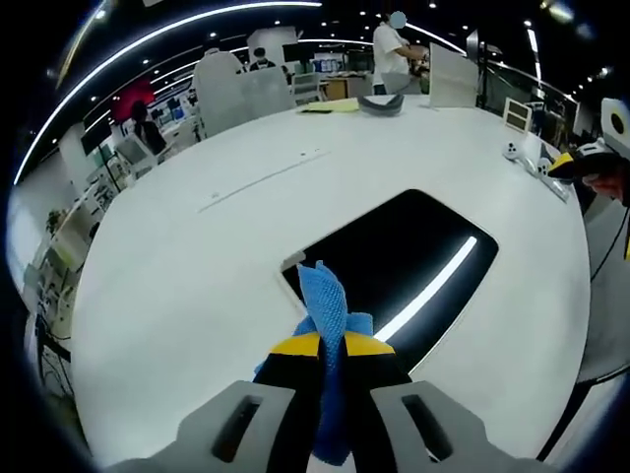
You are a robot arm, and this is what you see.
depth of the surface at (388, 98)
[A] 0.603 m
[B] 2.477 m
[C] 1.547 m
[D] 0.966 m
D
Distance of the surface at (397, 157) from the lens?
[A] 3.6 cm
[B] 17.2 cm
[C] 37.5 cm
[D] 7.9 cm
C
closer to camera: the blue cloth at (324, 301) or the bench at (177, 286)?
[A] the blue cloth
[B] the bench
A
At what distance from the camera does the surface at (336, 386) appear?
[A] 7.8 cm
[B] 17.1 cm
A
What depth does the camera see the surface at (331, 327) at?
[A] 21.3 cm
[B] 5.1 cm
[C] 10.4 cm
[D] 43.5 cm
C
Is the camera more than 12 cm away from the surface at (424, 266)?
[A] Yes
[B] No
A
